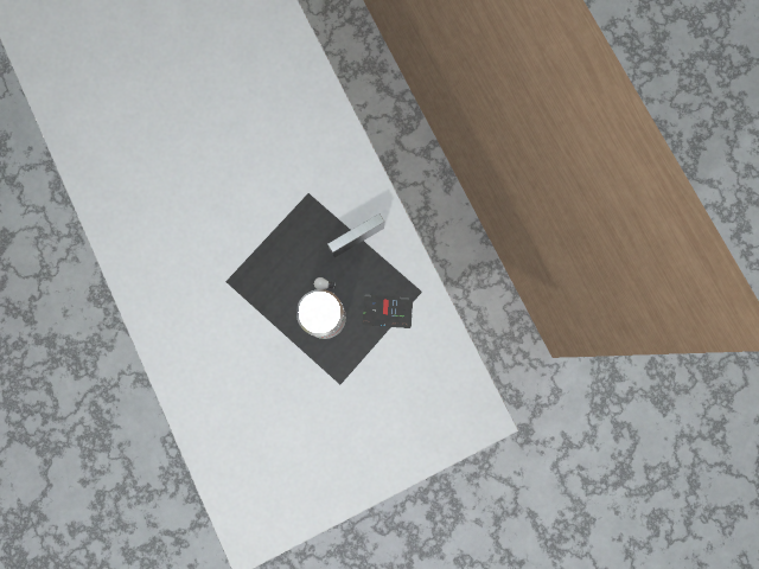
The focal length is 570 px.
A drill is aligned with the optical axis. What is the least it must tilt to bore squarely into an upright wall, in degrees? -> 82
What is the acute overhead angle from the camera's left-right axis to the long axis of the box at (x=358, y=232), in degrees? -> 31
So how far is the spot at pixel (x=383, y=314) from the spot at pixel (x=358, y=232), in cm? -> 15
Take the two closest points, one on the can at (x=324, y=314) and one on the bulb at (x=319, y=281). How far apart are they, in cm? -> 1
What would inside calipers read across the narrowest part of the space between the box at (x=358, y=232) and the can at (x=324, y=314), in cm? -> 7
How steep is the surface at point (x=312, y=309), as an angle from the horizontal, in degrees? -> 0
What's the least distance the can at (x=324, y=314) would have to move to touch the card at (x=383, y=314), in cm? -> 3
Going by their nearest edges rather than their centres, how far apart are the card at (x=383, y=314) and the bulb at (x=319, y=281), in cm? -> 5
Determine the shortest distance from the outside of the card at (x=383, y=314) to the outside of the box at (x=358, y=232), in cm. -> 9
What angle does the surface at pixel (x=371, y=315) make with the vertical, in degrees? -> 90
